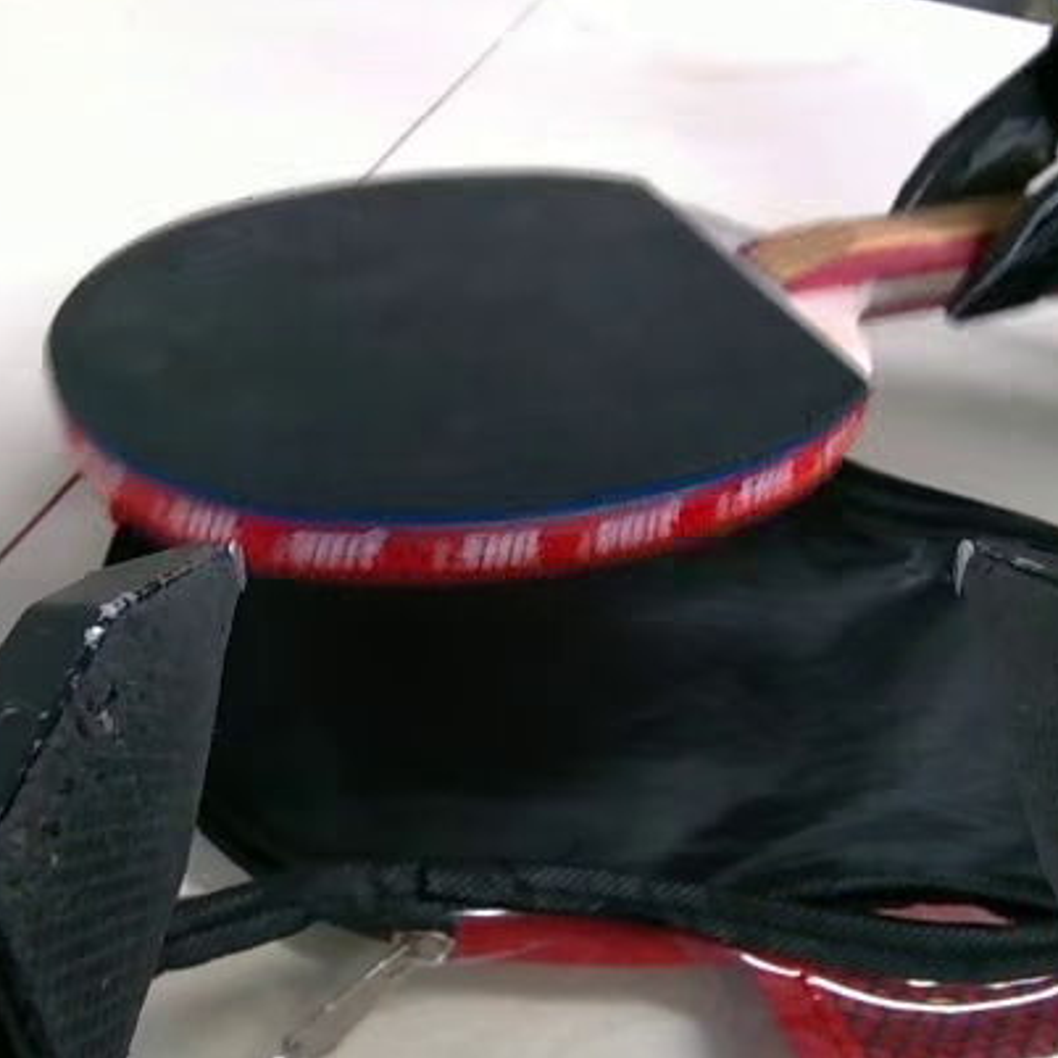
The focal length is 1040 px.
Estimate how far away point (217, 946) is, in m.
0.159
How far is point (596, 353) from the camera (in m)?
0.191
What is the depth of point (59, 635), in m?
0.071
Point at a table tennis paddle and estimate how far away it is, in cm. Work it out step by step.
Pixel: (472, 377)
Endpoints: (53, 377), (861, 377)
Size in the image = 861 - 53 = 808 px
Actual size ~ 14.2 cm
Depth = focal length * actual size / size in the image = 1040 * 14.2 / 808 = 18.3 cm
